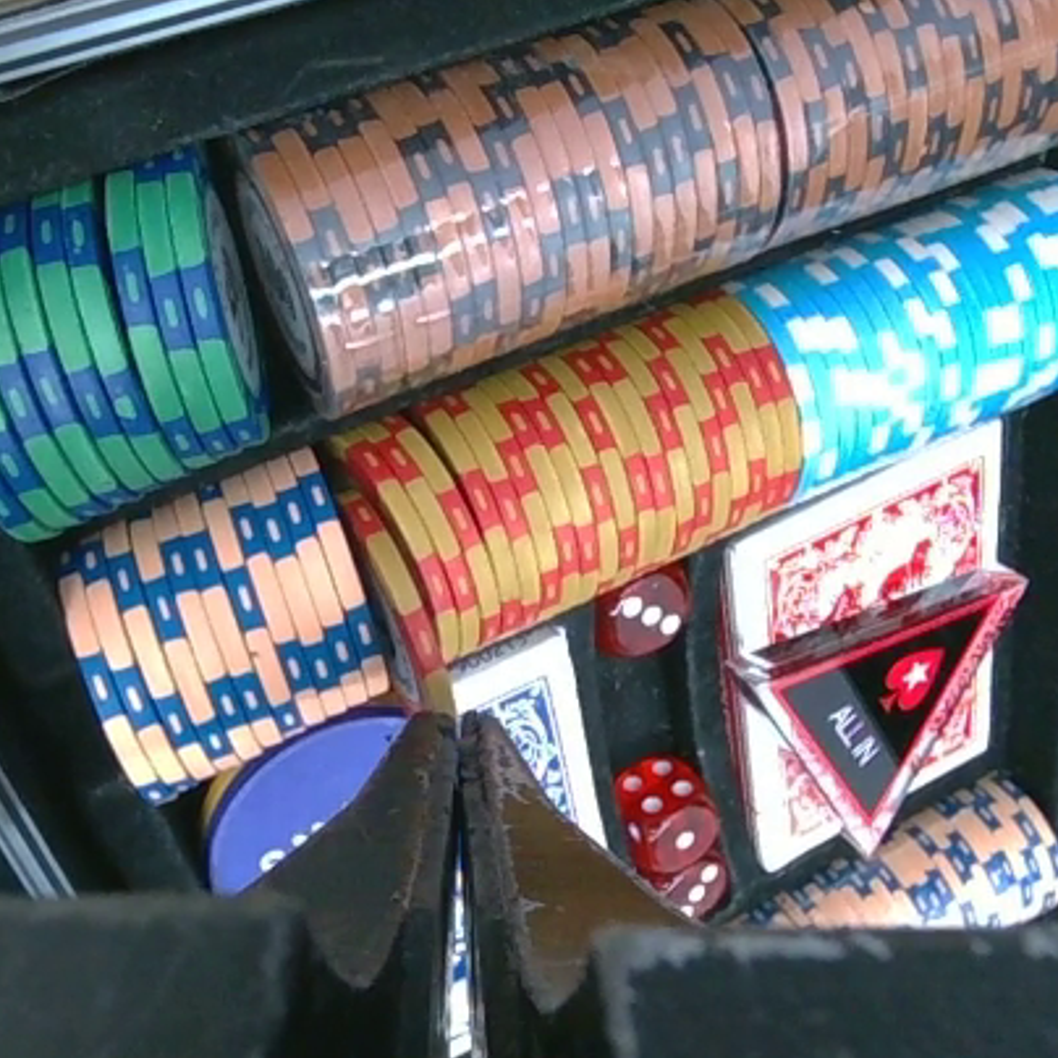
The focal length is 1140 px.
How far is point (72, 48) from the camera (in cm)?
10.7
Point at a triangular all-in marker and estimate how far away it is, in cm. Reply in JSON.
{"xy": [881, 687], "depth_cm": 23.0}
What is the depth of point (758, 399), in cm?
17.0
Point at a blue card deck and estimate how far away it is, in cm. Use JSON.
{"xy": [553, 724], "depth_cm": 20.5}
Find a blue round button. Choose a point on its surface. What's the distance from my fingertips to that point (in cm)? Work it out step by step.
Where the fingertips would meet: at (459, 749), depth ≈ 14.8 cm
Blue round button: at (291, 794), depth ≈ 17.7 cm
Ahead = object depth − fingertip depth = 17.7 − 14.8 = 2.9 cm
Right of the fingertips ≈ -2.6 cm
Down from the fingertips ≈ 1.2 cm
Straight-line distance = √(ahead² + right² + down²) = √(2.9² + (-2.6)² + 1.2²) = 4.1 cm
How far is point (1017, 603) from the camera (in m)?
0.25
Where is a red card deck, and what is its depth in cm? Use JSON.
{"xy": [849, 548], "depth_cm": 22.1}
